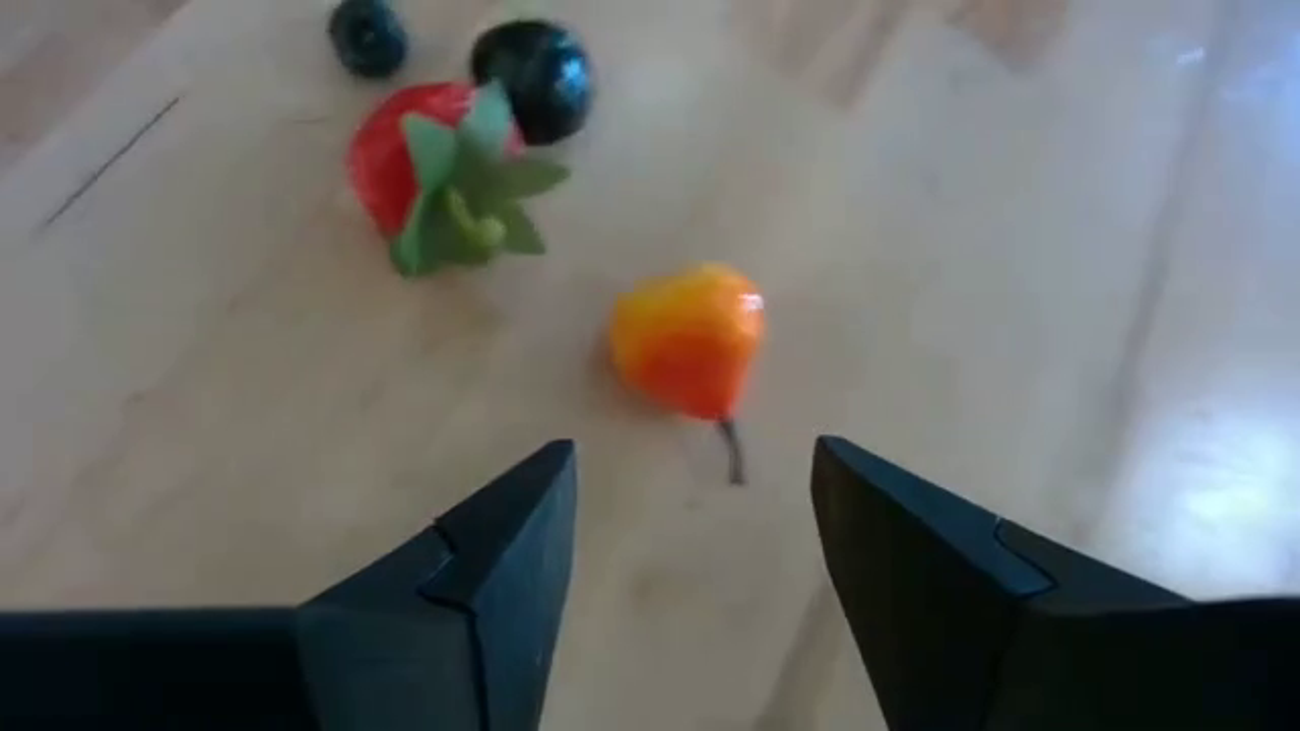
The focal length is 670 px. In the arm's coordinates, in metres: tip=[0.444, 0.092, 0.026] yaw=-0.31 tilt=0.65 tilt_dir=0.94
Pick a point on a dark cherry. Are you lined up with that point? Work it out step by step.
Dark cherry: at (531, 53)
Where the gripper would land, going straight down: (661, 485)
Error right in the image: about -0.032 m
Error up in the image: about 0.081 m
Image right, in the arm's axes = (cos(yaw), sin(yaw)) = (cos(-0.31), sin(-0.31)) = (0.952, -0.305)
Image up, in the arm's axes = (-sin(yaw), cos(yaw)) = (0.305, 0.952)
Move = error right * image right + error up * image up = -0.032 * (0.952, -0.305) + 0.081 * (0.305, 0.952) = (-0.006, 0.087) m
Goal = tip + move = (0.444, 0.092) + (-0.006, 0.087) = (0.438, 0.179) m
Length of the move = sqrt((-0.006)^2 + 0.087^2) = 0.087 m
Lined up (within 0.02 m)? 0.087 >= 0.02, so no
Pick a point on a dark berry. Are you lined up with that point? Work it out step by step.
Dark berry: at (368, 33)
Where the gripper would land, going straight down: (661, 485)
Error right in the image: about -0.064 m
Error up in the image: about 0.086 m
Image right, in the arm's axes = (cos(yaw), sin(yaw)) = (cos(-0.31), sin(-0.31)) = (0.952, -0.305)
Image up, in the arm's axes = (-sin(yaw), cos(yaw)) = (0.305, 0.952)
Move = error right * image right + error up * image up = -0.064 * (0.952, -0.305) + 0.086 * (0.305, 0.952) = (-0.035, 0.101) m
Goal = tip + move = (0.444, 0.092) + (-0.035, 0.101) = (0.409, 0.193) m
Length of the move = sqrt((-0.035)^2 + 0.101^2) = 0.107 m
Lined up (within 0.02 m)? 0.107 >= 0.02, so no
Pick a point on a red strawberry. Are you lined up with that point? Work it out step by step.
Red strawberry: at (380, 169)
Where the gripper would land, going straight down: (661, 485)
Error right in the image: about -0.058 m
Error up in the image: about 0.052 m
Image right, in the arm's axes = (cos(yaw), sin(yaw)) = (cos(-0.31), sin(-0.31)) = (0.952, -0.305)
Image up, in the arm's axes = (-sin(yaw), cos(yaw)) = (0.305, 0.952)
Move = error right * image right + error up * image up = -0.058 * (0.952, -0.305) + 0.052 * (0.305, 0.952) = (-0.039, 0.067) m
Goal = tip + move = (0.444, 0.092) + (-0.039, 0.067) = (0.405, 0.159) m
Length of the move = sqrt((-0.039)^2 + 0.067^2) = 0.078 m
Lined up (within 0.02 m)? 0.078 >= 0.02, so no
